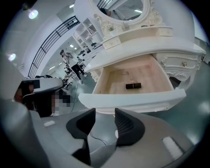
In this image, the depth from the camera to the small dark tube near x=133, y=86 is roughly 0.22 meters.
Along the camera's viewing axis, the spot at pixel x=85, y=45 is 1.78 meters out.
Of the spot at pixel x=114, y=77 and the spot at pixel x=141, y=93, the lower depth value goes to the spot at pixel x=141, y=93.
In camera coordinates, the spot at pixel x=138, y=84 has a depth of 0.20 meters.
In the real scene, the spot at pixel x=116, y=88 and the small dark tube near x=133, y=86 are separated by 0.09 meters, point to point.
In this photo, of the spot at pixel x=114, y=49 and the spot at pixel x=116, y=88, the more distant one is the spot at pixel x=114, y=49.
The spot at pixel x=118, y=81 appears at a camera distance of 0.30 meters.
